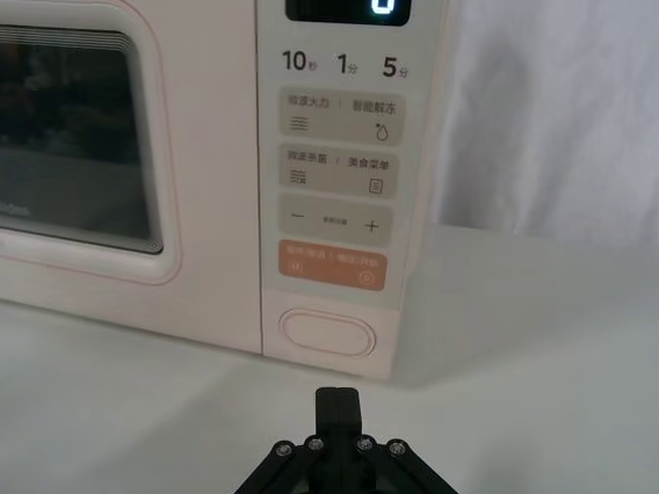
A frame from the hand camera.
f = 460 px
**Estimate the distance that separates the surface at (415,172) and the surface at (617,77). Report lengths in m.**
About 0.41 meters.

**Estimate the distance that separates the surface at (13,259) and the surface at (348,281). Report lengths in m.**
About 0.23 meters.

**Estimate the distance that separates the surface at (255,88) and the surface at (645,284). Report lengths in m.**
About 0.40 meters.

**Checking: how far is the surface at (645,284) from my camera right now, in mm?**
About 421 millimeters from the camera.

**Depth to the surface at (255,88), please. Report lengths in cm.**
Close to 21 centimeters.

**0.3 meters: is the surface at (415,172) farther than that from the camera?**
no

